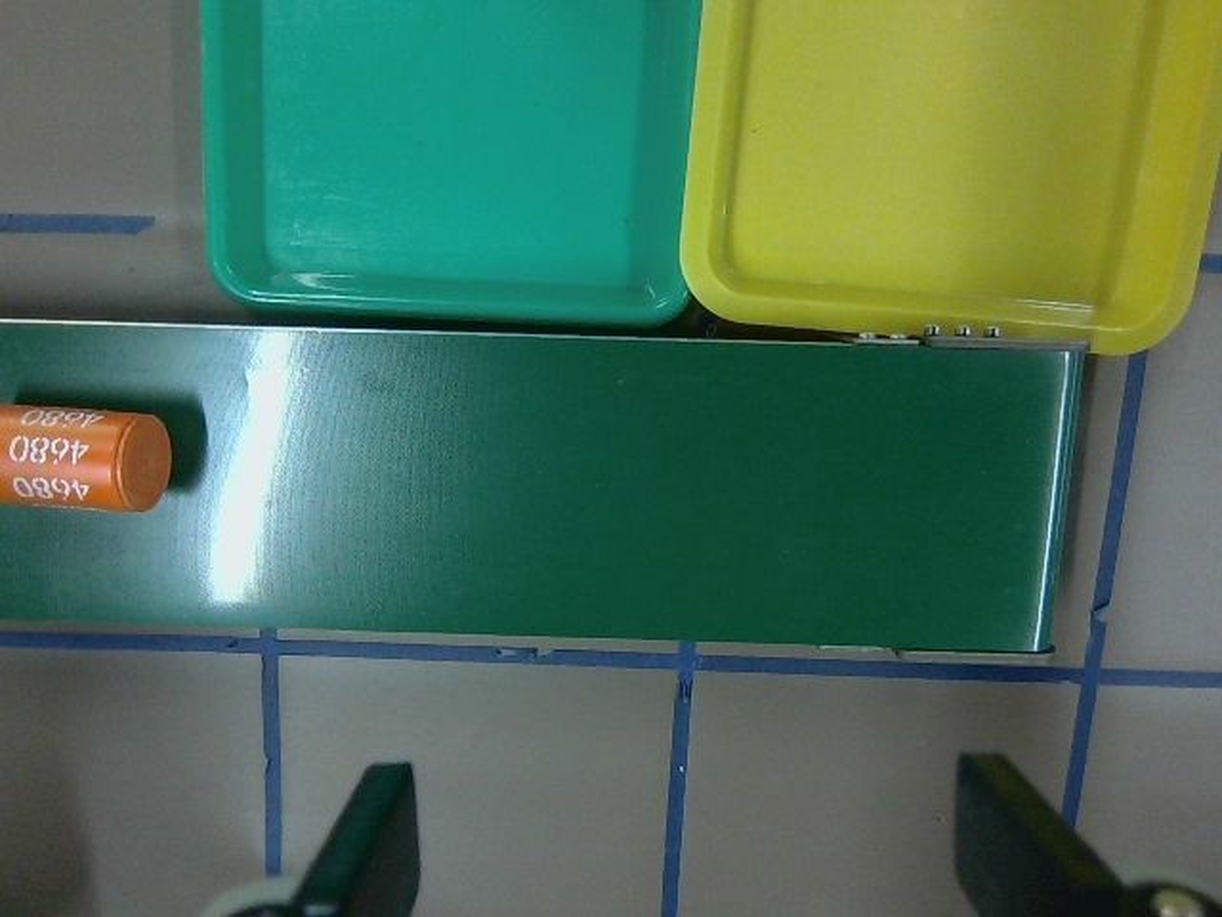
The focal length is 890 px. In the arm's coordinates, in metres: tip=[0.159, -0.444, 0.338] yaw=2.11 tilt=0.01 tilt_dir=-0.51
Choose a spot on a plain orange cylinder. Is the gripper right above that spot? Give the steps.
Plain orange cylinder: at (65, 457)
Where the gripper would land: (646, 512)
Offset right in the image ≈ -0.262 m
Offset up in the image ≈ 0.036 m
Image right, in the arm's axes = (cos(yaw), sin(yaw)) = (cos(2.11), sin(2.11)) = (-0.513, 0.858)
Image up, in the arm's axes = (-sin(yaw), cos(yaw)) = (-0.858, -0.513)
Move = offset right × image right + offset up × image up = -0.262 × (-0.513, 0.858) + 0.036 × (-0.858, -0.513) = (0.104, -0.243) m
Target = tip + move = (0.159, -0.444) + (0.104, -0.243) = (0.263, -0.687) m
Distance to move = √(0.104² + (-0.243)²) = 0.264 m
Lined up (within 0.02 m)? 0.264 ≥ 0.02, so no
